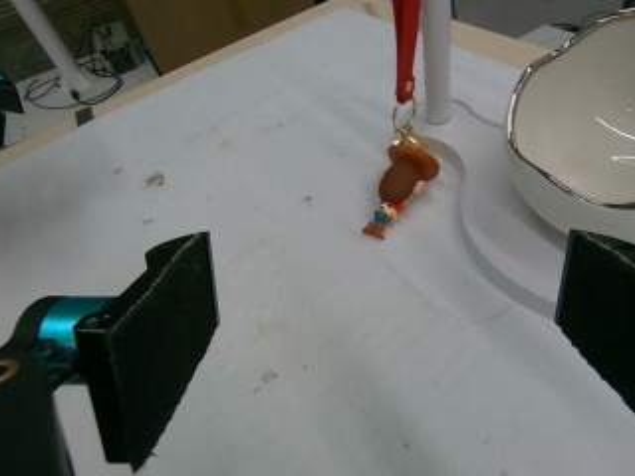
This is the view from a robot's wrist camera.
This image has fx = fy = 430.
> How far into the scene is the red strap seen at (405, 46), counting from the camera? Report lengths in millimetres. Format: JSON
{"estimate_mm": 290}
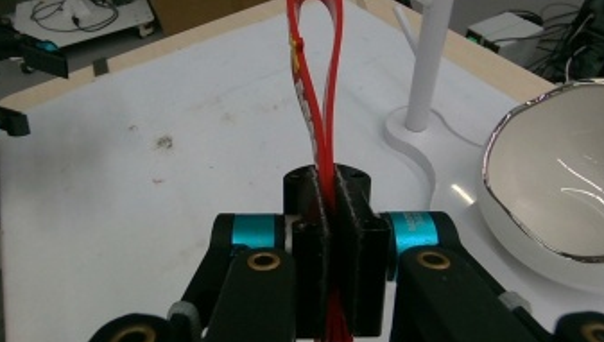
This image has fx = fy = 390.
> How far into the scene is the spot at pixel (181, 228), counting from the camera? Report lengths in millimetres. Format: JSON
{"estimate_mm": 331}
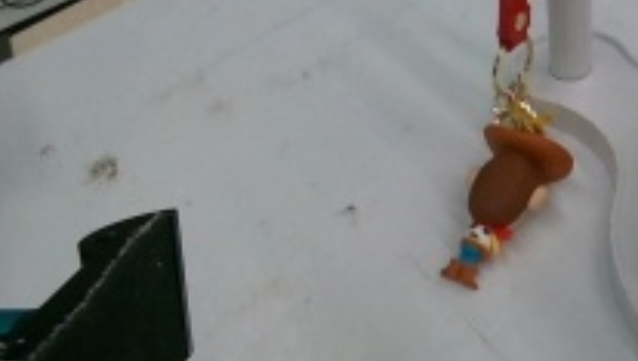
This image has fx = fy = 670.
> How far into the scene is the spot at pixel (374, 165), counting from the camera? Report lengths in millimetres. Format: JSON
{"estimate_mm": 327}
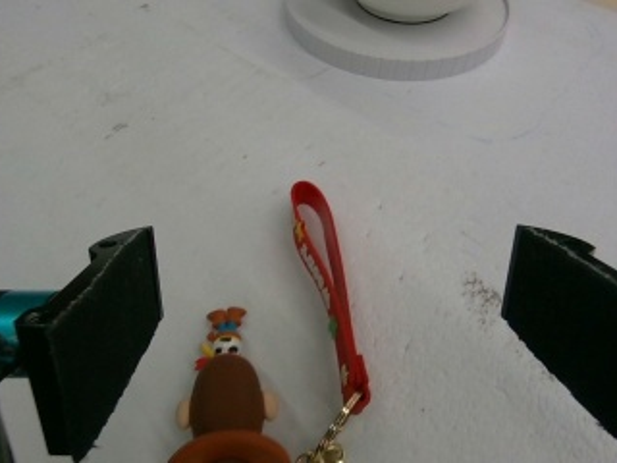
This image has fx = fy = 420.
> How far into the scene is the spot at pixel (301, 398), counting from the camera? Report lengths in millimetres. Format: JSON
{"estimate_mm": 167}
